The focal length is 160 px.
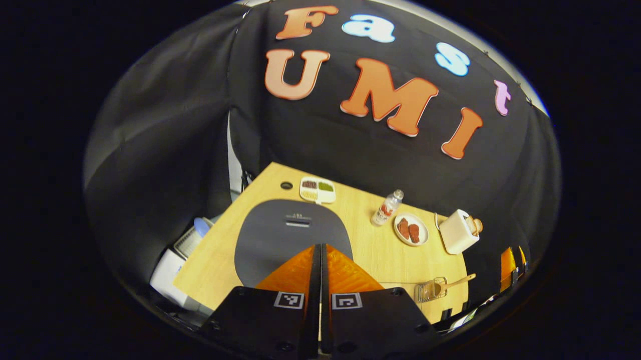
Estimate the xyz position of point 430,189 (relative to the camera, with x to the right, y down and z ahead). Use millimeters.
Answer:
(574, 43, 691)

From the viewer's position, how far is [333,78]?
56.9cm

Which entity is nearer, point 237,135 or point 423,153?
point 423,153

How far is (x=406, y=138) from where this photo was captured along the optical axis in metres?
0.620

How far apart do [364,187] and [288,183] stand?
410 mm

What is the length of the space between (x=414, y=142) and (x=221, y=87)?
1.081 meters

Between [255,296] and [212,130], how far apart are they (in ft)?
3.331

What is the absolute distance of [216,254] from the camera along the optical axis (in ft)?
1.228

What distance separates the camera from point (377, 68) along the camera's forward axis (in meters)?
0.472

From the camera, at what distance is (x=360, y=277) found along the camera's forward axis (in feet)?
0.294

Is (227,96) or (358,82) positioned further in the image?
(227,96)

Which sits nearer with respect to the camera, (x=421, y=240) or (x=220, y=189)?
(x=421, y=240)

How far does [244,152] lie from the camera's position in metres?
1.077

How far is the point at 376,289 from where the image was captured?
0.074m

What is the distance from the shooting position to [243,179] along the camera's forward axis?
1.234 m

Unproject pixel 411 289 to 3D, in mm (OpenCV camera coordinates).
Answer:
(314, 423, 363)

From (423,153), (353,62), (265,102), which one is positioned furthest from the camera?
(265,102)

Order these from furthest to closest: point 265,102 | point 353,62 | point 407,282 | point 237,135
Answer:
point 237,135, point 265,102, point 353,62, point 407,282

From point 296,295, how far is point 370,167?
30.43 inches

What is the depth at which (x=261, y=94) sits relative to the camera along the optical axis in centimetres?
74.5

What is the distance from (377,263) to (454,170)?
23.80 inches

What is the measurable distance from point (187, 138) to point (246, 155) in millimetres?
537

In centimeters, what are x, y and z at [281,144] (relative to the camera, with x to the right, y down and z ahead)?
(-23.2, -25.0, 90.1)
